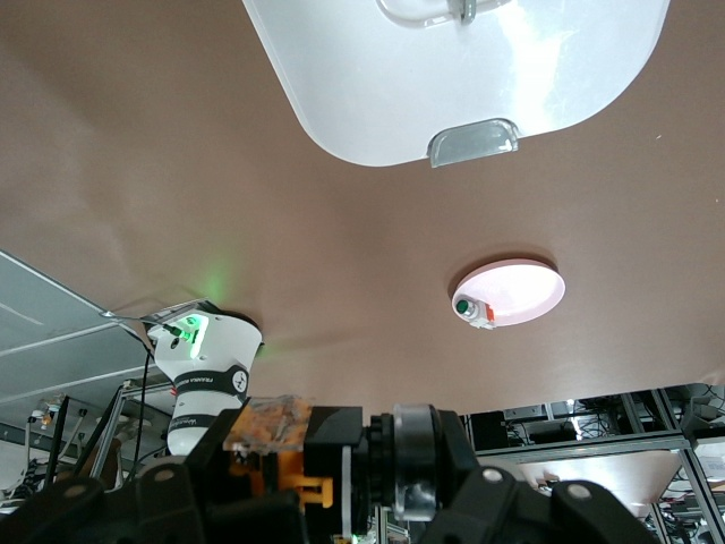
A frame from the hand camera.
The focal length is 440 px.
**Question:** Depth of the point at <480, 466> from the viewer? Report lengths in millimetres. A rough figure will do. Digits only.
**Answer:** 118

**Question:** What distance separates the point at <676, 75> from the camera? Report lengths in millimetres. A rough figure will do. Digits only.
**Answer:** 438

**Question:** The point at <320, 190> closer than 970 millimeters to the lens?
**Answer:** Yes.

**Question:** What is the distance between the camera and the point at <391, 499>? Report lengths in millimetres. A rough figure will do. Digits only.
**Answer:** 141

